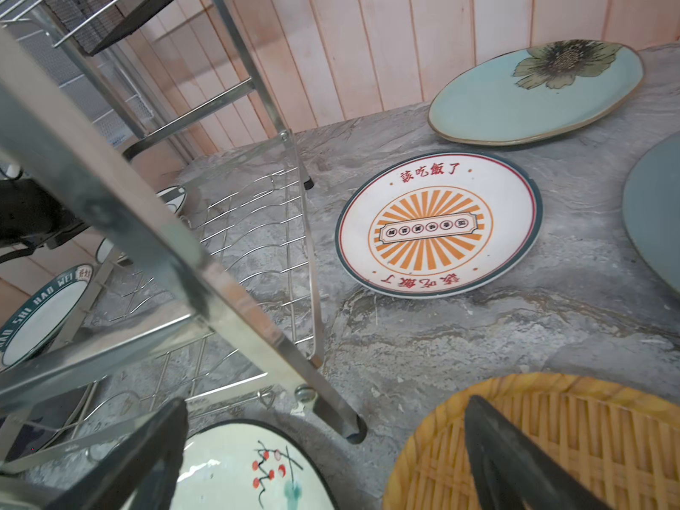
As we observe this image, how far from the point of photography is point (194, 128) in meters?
0.706

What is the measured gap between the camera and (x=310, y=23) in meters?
0.455

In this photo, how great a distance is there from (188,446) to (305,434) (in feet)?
0.481

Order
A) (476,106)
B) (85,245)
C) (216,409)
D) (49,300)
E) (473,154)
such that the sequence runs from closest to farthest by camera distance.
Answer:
(216,409), (473,154), (476,106), (49,300), (85,245)

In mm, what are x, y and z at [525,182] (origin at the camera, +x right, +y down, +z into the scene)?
(161, -59, 258)

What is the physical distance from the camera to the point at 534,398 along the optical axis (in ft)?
0.518

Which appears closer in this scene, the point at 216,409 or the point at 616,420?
the point at 616,420

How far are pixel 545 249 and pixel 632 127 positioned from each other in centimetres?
15.7

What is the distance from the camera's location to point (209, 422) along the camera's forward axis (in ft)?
0.792

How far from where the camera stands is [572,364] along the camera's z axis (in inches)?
7.02

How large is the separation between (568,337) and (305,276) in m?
0.219

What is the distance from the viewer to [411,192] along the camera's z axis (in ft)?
1.057

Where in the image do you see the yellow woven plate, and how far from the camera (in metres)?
[576, 441], 0.146 metres

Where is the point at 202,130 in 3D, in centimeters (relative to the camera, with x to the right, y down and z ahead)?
(-35.3, -29.6, 70.2)

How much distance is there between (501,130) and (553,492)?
0.357 metres

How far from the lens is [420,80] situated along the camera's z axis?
0.457 meters

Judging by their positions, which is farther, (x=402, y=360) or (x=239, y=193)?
(x=239, y=193)

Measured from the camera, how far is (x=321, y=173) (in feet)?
1.417
